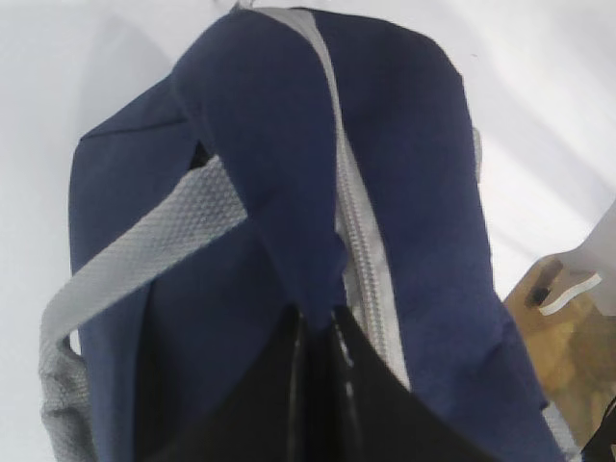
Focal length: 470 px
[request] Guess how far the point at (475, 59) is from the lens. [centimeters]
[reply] Maybe 43.6 centimeters.
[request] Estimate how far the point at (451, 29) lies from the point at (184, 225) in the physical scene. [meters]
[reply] approx 0.395 meters
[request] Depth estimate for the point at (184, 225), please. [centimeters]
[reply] Close to 11.4 centimeters.
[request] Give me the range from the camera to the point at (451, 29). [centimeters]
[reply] That's 43.2 centimeters.
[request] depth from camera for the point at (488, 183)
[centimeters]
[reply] Somewhere near 42.4 centimeters.
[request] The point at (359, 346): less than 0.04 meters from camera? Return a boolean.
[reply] False
